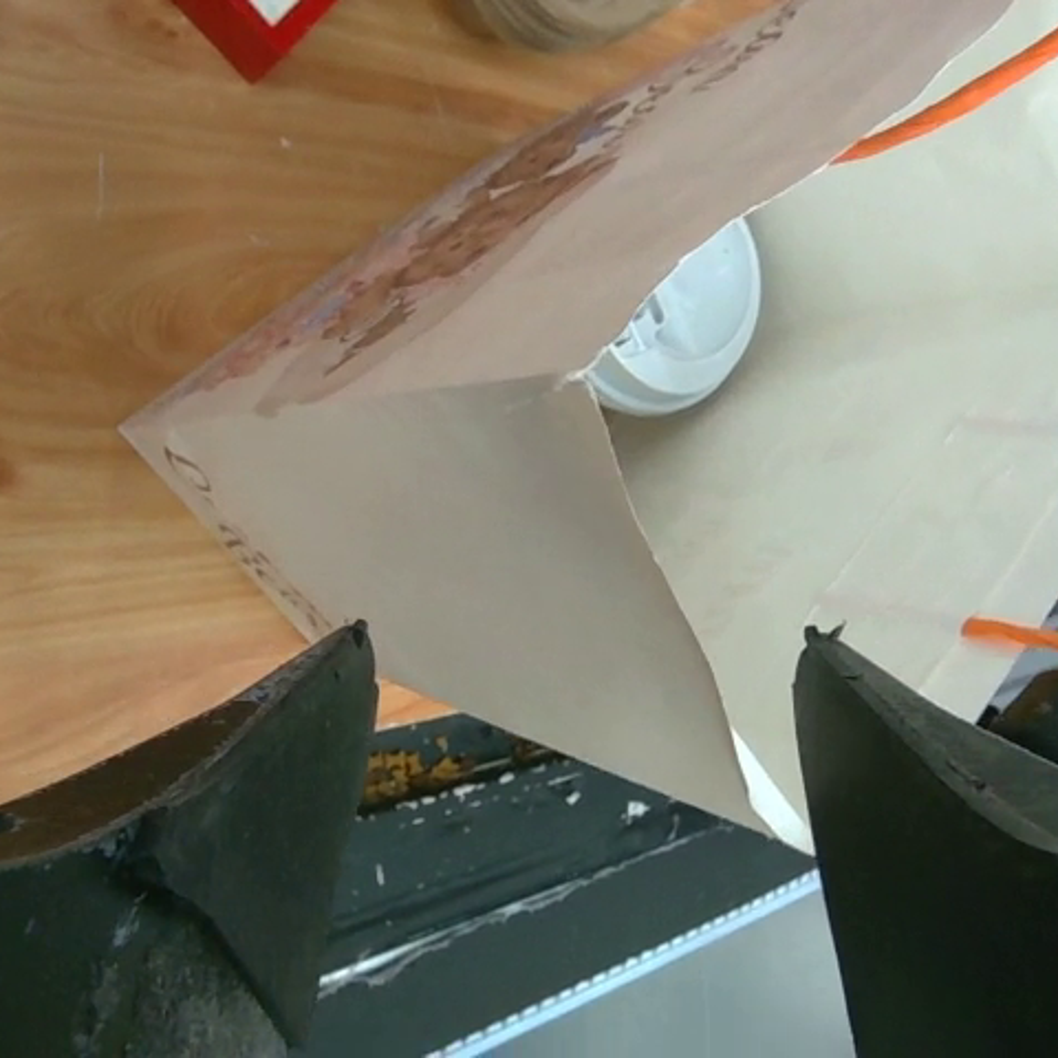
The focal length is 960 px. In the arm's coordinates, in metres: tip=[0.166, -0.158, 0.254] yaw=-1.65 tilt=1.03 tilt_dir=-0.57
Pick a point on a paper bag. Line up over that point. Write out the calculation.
Paper bag: pixel (585, 560)
Going straight down, the gripper lands at: (163, 562)
Error right in the image ≈ 0.005 m
Error up in the image ≈ 0.013 m
Image right, in the arm's axes = (cos(yaw), sin(yaw)) = (cos(-1.65), sin(-1.65)) = (-0.079, -0.997)
Image up, in the arm's axes = (-sin(yaw), cos(yaw)) = (0.997, -0.079)
Move = error right · image right + error up · image up = 0.005 · (-0.079, -0.997) + 0.013 · (0.997, -0.079) = (0.013, -0.006) m
Goal = tip + move = (0.166, -0.158) + (0.013, -0.006) = (0.179, -0.164) m
Distance to move = √(0.013² + (-0.006)²) = 0.014 m
Lined up before moving (within 0.02 m)? 0.014 < 0.02, so yes
